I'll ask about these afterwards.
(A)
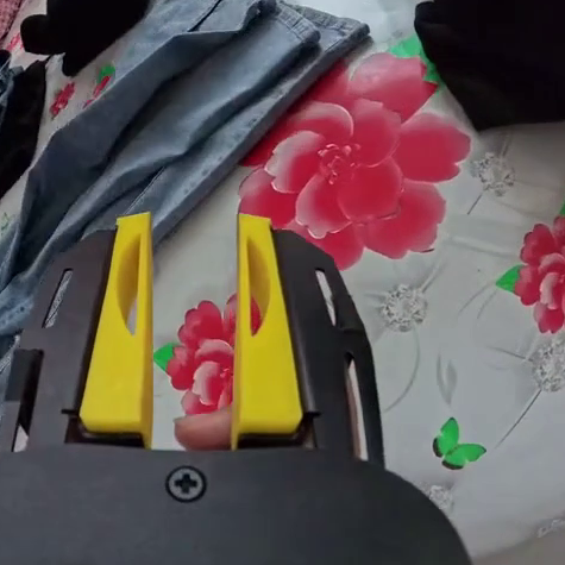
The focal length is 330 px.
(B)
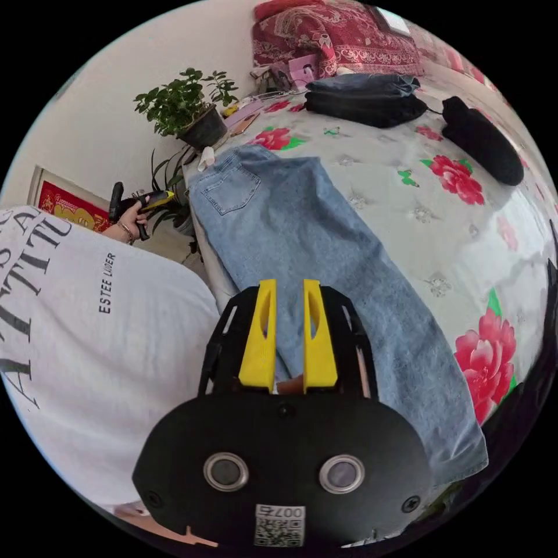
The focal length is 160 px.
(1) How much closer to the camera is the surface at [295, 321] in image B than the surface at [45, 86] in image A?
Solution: 37.5 centimeters
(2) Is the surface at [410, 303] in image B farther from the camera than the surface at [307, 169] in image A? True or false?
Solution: False
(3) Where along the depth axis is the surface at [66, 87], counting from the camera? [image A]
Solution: Approx. 59.6 centimeters
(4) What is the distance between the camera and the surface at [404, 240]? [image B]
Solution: Approx. 25.1 centimeters
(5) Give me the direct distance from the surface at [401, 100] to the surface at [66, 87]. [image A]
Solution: Approx. 75.6 centimeters
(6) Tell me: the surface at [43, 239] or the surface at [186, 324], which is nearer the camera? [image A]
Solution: The surface at [186, 324]
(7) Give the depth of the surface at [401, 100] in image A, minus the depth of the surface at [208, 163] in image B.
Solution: -32.2 centimeters
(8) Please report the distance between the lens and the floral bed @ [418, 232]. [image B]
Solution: Approx. 23.9 centimeters
